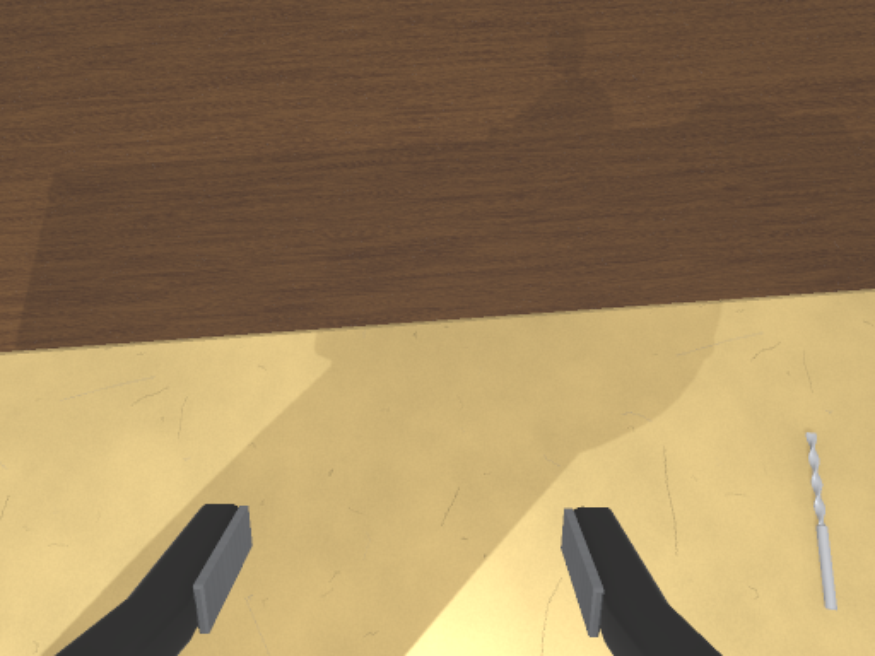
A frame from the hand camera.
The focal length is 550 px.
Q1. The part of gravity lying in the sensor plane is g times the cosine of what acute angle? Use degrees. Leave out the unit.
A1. 69

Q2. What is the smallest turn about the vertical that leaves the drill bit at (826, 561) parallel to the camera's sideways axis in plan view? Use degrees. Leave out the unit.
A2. 83

